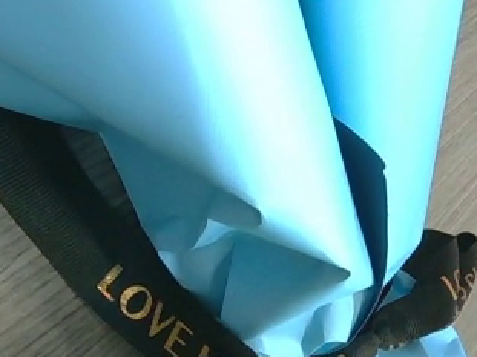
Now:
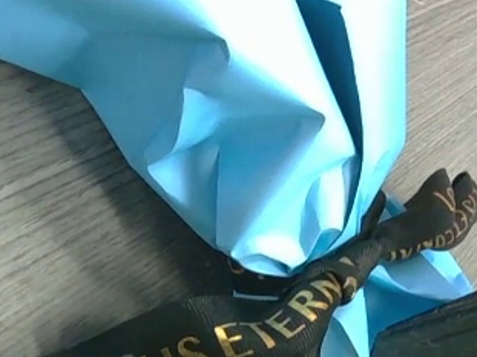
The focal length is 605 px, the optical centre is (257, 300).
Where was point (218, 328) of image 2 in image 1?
moved
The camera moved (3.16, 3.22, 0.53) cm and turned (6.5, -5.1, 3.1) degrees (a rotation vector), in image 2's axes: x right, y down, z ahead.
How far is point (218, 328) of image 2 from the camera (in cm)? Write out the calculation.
In image 1: it moved, so can't triangulate
Depth: about 14.7 cm
